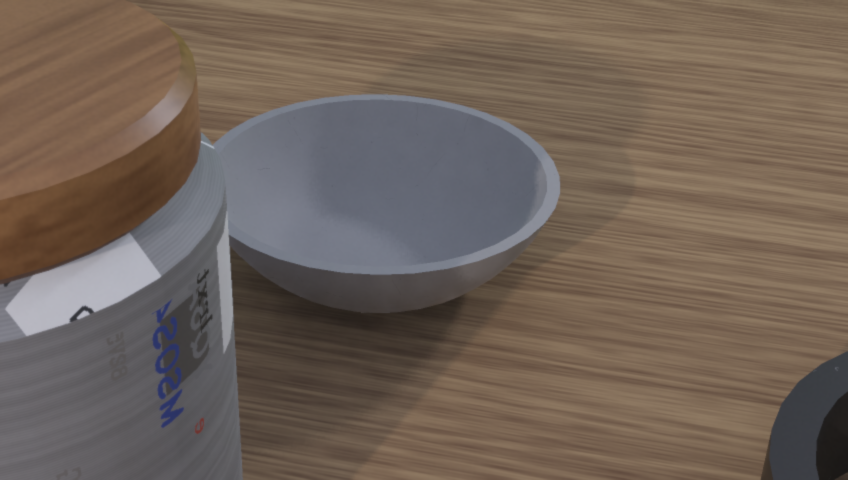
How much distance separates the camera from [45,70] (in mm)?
184

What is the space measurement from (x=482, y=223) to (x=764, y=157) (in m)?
0.10

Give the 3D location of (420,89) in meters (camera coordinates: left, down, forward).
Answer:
(0.001, -0.045, 0.401)

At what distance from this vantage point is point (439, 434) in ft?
0.88

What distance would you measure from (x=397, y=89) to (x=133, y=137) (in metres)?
0.23

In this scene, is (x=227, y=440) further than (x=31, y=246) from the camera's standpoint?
Yes

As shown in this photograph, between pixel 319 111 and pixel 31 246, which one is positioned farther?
pixel 319 111

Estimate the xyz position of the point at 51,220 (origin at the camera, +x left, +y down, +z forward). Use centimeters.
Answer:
(4.6, -0.2, 16.4)

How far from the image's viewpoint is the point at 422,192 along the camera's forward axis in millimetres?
336

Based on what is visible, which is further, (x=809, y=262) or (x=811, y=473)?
(x=809, y=262)

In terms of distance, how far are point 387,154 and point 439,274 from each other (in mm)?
72

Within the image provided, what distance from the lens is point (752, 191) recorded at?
13.96 inches

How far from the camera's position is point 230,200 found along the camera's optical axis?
310mm

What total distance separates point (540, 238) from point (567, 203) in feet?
0.06

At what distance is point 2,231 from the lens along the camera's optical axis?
6.32 inches

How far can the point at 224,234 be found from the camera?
19.8 centimetres

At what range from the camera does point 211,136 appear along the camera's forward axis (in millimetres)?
372
